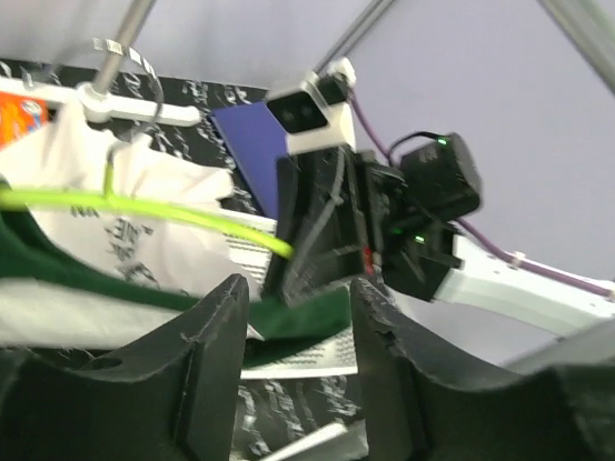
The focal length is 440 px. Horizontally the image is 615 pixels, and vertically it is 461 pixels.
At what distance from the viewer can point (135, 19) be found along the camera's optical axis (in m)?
0.561

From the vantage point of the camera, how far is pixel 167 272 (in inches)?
21.25

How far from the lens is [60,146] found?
0.573m

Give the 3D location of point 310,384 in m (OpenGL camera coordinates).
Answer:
(0.005, -0.243, -0.682)

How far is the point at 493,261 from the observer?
42.2 cm

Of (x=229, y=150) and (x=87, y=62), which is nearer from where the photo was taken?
(x=87, y=62)

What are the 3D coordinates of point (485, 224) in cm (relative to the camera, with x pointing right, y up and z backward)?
(36.4, 1.2, -88.4)

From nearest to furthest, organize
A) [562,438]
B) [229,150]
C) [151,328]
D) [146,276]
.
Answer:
[562,438] < [151,328] < [146,276] < [229,150]

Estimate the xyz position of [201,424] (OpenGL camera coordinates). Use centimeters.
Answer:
(-2.1, -3.8, -8.5)

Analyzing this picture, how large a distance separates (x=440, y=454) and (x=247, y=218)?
1.998 ft

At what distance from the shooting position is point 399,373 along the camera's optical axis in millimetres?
82

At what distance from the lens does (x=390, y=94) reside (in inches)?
38.35

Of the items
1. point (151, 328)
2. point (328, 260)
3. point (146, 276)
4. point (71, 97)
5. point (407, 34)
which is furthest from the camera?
point (407, 34)

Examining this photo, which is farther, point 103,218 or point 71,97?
point 71,97

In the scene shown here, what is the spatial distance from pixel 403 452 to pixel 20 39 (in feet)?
2.516

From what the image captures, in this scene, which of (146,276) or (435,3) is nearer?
(146,276)

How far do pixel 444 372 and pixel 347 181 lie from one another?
24.9cm

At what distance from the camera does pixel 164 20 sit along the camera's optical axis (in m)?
0.714

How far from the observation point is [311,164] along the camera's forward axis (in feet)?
1.080

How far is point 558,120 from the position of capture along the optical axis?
769 millimetres

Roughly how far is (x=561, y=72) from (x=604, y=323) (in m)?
0.662

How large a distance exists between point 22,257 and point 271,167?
0.666m

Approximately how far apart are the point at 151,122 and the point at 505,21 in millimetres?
673
